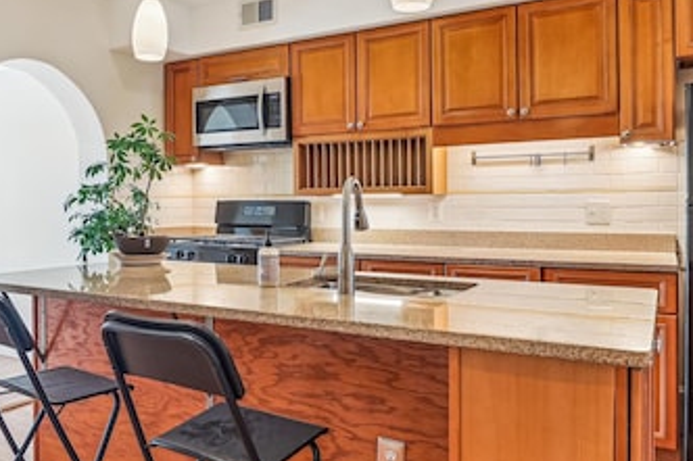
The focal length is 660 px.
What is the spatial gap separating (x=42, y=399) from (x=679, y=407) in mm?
2763

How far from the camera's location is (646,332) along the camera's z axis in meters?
1.47

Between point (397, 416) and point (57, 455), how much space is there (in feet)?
5.02

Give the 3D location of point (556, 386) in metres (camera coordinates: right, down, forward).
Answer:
(0.41, 0.32, 1.41)

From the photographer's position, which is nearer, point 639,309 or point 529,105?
point 639,309

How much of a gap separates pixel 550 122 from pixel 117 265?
7.62 ft

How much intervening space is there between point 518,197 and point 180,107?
7.77 ft

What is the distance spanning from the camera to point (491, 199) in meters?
4.05

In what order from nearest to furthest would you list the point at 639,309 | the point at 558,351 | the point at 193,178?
the point at 558,351 < the point at 639,309 < the point at 193,178

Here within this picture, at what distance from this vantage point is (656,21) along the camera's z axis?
339 centimetres

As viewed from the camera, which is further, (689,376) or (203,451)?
(689,376)

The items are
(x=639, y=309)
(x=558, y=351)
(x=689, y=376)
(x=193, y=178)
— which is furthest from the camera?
(x=193, y=178)

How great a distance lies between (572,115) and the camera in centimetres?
356

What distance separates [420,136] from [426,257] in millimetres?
802

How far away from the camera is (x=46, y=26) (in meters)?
3.75

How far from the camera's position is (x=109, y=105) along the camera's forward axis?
13.8 feet

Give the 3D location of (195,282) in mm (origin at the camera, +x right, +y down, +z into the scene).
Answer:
(-521, 178, 2192)

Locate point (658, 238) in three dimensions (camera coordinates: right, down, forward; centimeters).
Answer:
(156, 4, 367)

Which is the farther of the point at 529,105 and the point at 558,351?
the point at 529,105

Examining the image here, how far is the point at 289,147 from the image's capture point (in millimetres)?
4461

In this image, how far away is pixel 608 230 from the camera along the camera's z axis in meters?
3.77

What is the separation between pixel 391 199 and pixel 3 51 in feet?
8.20

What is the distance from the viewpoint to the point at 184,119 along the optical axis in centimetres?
463
